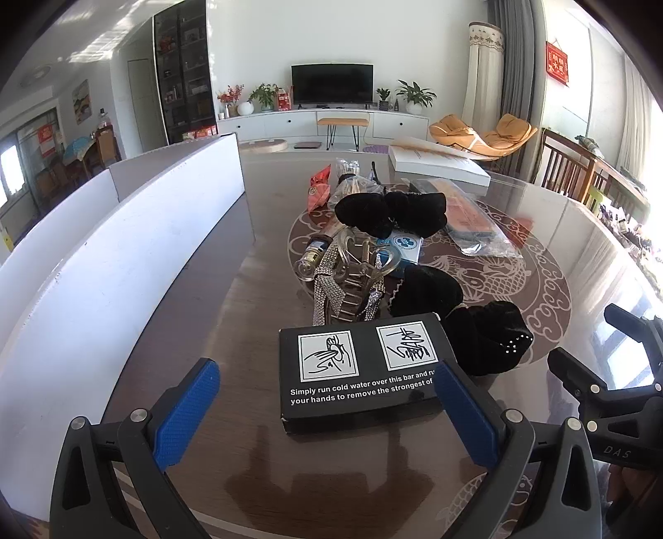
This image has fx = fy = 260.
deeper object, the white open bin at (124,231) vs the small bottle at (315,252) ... the small bottle
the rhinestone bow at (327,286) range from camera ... 177 millimetres
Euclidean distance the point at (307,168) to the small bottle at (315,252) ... 305 millimetres
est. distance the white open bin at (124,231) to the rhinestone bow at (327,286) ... 167 millimetres
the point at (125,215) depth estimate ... 149 millimetres
